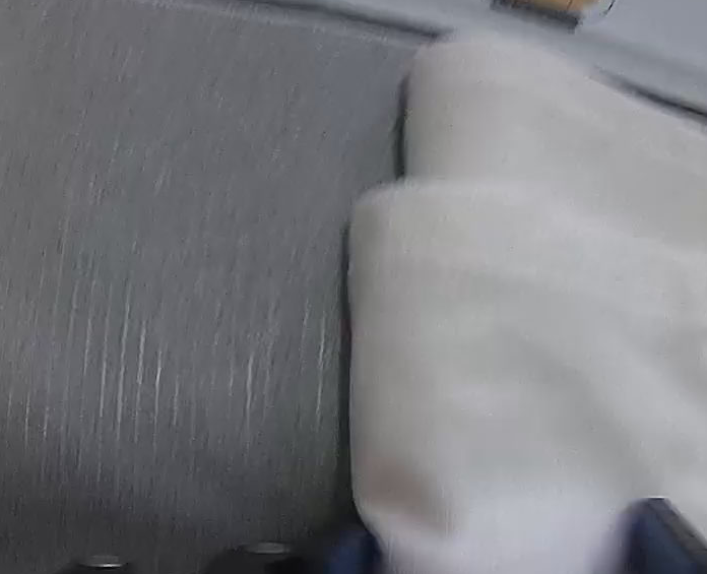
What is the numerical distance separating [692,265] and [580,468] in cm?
5.4

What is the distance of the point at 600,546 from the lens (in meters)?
0.128

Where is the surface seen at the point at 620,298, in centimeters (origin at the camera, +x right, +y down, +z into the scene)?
(5.3, 0.2, 14.6)

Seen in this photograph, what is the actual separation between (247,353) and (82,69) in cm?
6.7

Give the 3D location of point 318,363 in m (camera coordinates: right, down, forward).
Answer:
(-0.007, 0.014, 0.141)

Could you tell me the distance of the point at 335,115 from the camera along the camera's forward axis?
0.517ft

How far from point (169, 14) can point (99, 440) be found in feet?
0.285

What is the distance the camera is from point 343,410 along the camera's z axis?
13.9cm

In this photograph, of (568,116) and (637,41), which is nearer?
(568,116)

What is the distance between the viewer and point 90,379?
0.129 metres

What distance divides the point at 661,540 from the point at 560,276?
0.055 metres

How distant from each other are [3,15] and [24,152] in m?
0.033

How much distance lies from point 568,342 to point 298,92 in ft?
0.246

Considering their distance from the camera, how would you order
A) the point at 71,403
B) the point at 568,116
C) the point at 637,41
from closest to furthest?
the point at 71,403 → the point at 568,116 → the point at 637,41

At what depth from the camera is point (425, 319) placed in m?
0.136

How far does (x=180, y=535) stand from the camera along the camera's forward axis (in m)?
0.126

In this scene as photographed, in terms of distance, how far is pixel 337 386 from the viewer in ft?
0.460

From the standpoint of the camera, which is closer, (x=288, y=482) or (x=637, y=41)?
(x=288, y=482)

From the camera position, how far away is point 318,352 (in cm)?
14.1

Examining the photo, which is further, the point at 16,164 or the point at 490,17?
the point at 490,17

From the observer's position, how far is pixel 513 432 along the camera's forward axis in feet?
0.432

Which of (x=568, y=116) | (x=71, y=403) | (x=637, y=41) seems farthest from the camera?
(x=637, y=41)

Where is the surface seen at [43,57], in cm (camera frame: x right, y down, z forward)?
(-6.5, -4.6, 14.2)
